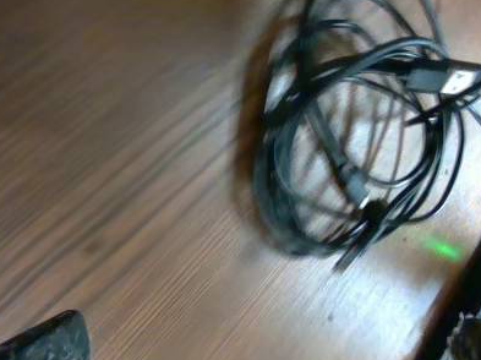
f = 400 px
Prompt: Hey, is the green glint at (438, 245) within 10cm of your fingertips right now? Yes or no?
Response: No

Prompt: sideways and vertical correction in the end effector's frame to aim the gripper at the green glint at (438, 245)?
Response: Right 13.8cm; down 11.8cm

